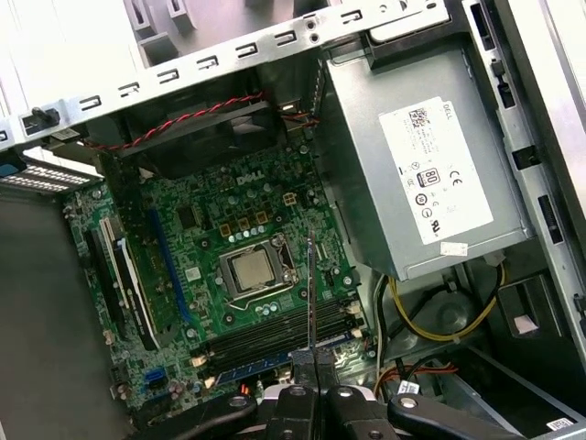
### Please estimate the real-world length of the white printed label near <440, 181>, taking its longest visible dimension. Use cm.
7.7 centimeters.

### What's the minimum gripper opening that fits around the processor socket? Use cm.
6.6 centimeters.

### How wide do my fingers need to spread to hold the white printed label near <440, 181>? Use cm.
4.2 centimeters.

